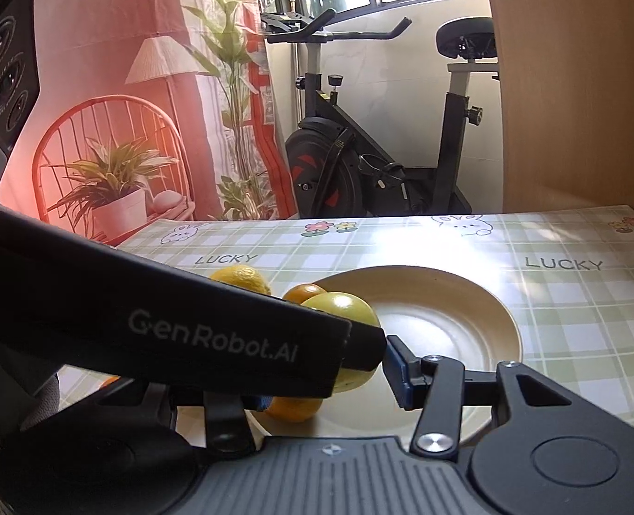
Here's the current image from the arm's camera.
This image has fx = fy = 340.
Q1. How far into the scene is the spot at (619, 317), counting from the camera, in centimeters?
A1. 19 cm

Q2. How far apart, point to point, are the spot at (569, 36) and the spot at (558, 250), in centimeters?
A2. 36 cm

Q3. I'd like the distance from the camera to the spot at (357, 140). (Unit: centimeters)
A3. 118 cm

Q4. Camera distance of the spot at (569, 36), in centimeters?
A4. 35 cm

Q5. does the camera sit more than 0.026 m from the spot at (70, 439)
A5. yes

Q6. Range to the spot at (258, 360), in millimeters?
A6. 70 mm

